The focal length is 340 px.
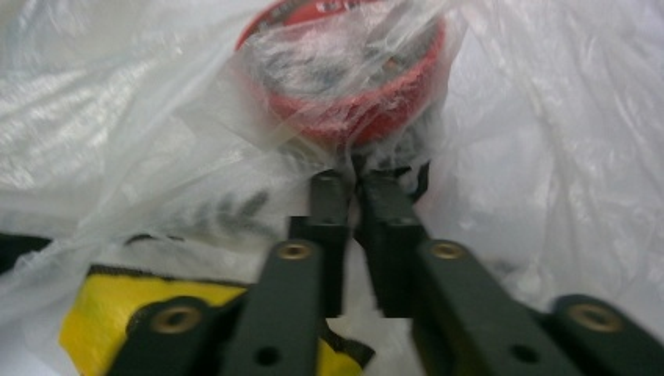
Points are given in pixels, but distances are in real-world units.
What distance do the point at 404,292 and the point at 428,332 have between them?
0.039ft

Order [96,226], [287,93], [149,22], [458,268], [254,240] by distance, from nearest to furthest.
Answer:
[458,268], [287,93], [254,240], [96,226], [149,22]

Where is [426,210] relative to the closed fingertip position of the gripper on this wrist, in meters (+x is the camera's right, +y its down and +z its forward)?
(0.035, 0.004, 0.046)

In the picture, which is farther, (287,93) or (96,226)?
(96,226)

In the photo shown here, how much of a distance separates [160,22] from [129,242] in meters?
0.21

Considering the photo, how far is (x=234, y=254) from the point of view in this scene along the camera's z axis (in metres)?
0.13

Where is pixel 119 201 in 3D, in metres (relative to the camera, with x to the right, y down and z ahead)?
(-0.105, 0.007, 0.167)

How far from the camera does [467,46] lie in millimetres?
202

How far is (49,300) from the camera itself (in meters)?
0.15

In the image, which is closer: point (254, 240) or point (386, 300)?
point (386, 300)

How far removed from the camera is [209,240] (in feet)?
0.44

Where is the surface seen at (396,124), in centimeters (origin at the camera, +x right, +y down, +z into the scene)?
(1.8, -1.7, 9.2)

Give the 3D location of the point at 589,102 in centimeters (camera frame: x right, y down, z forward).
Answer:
(12.6, -4.1, 16.4)

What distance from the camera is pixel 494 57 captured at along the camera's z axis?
19.0cm

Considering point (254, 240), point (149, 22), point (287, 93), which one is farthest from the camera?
point (149, 22)

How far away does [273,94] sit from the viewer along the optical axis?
0.285 feet

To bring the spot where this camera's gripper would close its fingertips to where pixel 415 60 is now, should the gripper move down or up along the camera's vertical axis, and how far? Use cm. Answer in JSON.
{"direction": "up", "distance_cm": 3.9}

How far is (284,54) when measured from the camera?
0.292 feet

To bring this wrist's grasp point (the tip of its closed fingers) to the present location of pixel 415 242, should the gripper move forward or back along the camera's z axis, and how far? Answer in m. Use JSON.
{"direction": "back", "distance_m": 0.035}

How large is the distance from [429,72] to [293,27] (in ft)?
0.12

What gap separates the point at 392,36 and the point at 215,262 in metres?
0.10

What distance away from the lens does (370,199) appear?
0.09 m

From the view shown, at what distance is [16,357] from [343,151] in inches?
6.34

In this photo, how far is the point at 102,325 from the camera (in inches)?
3.07

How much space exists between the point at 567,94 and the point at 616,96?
0.80 inches

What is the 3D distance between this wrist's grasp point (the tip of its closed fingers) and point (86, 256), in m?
0.13

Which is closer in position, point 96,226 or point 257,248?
point 257,248
